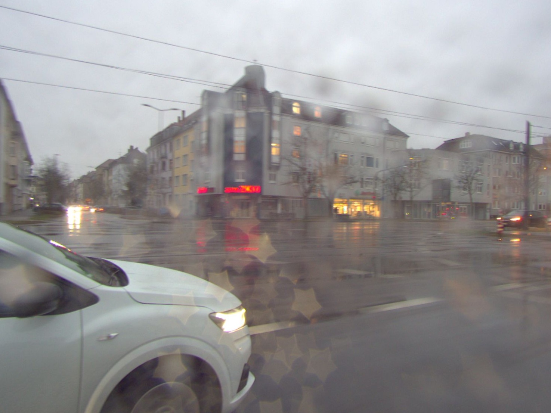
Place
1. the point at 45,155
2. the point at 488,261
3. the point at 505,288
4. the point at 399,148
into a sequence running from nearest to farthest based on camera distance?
1. the point at 505,288
2. the point at 488,261
3. the point at 45,155
4. the point at 399,148

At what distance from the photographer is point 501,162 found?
7553 cm

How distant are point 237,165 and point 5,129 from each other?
3100 centimetres

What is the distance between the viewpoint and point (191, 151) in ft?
191

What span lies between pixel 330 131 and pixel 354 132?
17.0 ft

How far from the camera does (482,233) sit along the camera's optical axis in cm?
2510

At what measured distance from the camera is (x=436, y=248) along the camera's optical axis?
2611 centimetres

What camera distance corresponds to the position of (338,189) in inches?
2241

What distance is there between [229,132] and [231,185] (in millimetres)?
6649

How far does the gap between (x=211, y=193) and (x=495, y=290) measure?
53.3m

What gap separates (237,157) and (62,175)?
90.1 feet

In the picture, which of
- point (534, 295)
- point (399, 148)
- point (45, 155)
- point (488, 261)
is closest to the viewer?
point (534, 295)

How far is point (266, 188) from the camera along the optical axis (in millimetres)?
48812

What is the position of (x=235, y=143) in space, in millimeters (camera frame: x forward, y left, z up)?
(47326, 5227, 7799)

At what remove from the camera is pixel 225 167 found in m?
47.8

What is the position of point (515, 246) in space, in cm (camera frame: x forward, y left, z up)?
(2114, -1322, -213)

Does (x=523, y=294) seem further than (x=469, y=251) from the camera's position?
No

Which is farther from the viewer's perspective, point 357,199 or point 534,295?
point 357,199

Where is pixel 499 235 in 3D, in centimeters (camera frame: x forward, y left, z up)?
(2158, -1260, -157)

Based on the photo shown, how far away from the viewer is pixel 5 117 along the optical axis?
4679 cm

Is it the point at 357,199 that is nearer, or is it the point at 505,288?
the point at 505,288

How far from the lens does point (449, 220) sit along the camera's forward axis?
26.0 meters

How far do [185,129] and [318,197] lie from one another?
24.7 m
